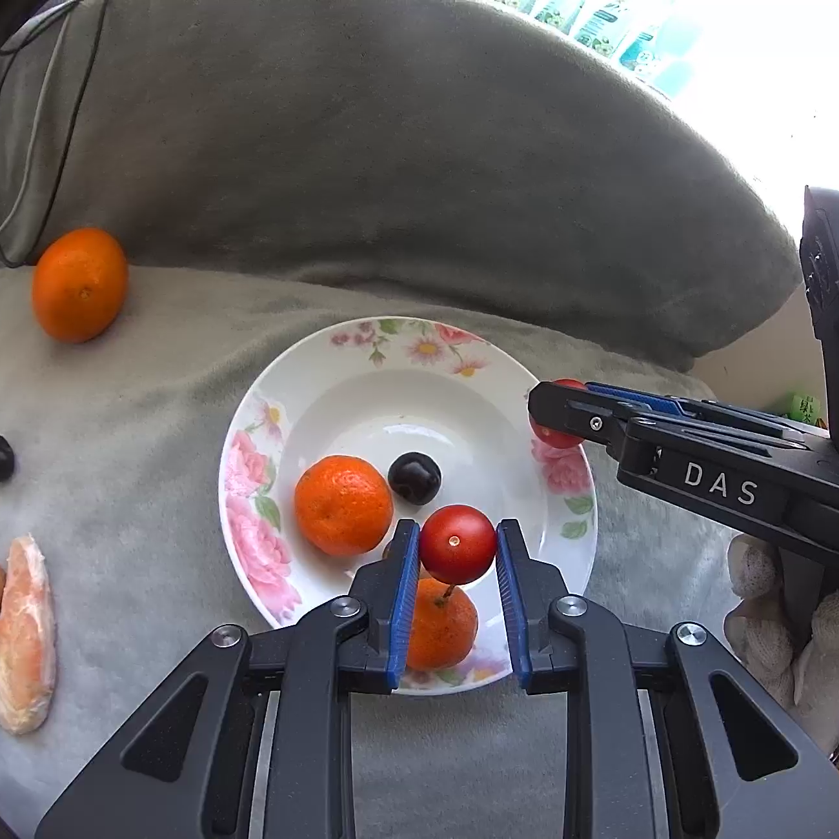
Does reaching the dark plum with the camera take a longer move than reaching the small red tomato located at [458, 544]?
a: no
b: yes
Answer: b
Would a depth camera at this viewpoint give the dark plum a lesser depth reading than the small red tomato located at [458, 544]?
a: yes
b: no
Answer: b
